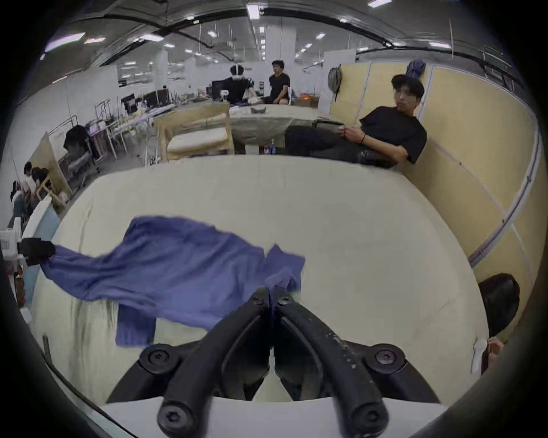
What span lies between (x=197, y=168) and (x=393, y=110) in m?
1.23

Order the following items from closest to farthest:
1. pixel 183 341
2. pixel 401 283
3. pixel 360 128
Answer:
1. pixel 183 341
2. pixel 401 283
3. pixel 360 128

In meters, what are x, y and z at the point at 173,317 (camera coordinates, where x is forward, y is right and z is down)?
(0.236, -0.196, 0.190)

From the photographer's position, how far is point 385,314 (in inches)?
9.92

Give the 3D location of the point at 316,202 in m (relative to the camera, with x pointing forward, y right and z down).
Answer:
(0.491, 0.130, -0.052)

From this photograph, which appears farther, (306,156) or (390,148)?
(306,156)

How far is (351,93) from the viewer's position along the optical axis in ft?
5.33

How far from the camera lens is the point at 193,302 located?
26.5 centimetres

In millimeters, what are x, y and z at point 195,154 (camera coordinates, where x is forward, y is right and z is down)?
(1036, -576, -472)

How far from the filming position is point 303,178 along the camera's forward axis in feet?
1.91

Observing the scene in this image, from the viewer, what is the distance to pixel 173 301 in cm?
26.0

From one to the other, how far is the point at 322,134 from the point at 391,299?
1.01 m

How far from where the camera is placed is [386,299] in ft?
0.90

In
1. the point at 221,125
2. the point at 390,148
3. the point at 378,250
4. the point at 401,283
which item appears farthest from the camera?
the point at 221,125

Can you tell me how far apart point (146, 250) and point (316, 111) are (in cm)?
257.5

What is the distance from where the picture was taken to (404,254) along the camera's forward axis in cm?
35.7

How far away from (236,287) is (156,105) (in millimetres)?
6808

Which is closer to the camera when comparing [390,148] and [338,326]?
[338,326]

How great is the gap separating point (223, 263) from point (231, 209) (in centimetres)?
17.8

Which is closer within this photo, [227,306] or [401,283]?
[227,306]

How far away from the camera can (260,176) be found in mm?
579

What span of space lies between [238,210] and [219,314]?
28.1 cm

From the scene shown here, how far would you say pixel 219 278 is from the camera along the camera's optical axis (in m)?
0.30
